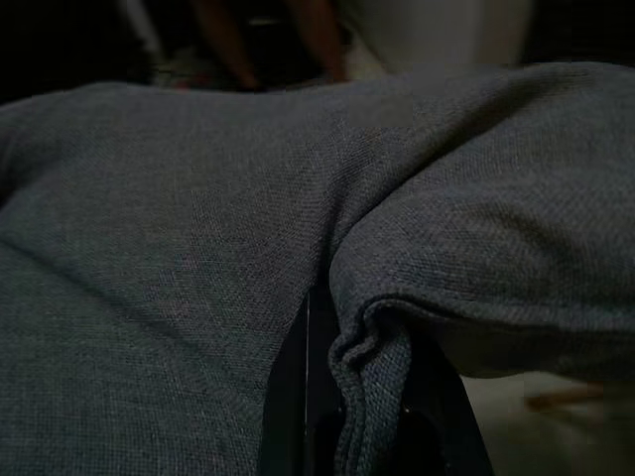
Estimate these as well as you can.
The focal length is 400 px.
The spot at column 137, row 286 sits 0.108 m from the camera.
In this image, the depth of the spot at column 99, row 245 is roughly 0.117 m.
From where the picture was taken, the spot at column 95, row 186 is about 0.130 m away.
Measured from the camera, the farther of the spot at column 258, row 418 and the spot at column 164, row 284 is the spot at column 164, row 284.
In this image, the depth of the spot at column 333, row 407 is roughly 0.064 m.
The straight-line distance between the spot at column 164, row 284 and the spot at column 541, row 356 is 0.088 m.
The distance separating the spot at column 137, row 286 and the spot at column 99, row 245 is roughly 0.021 m.
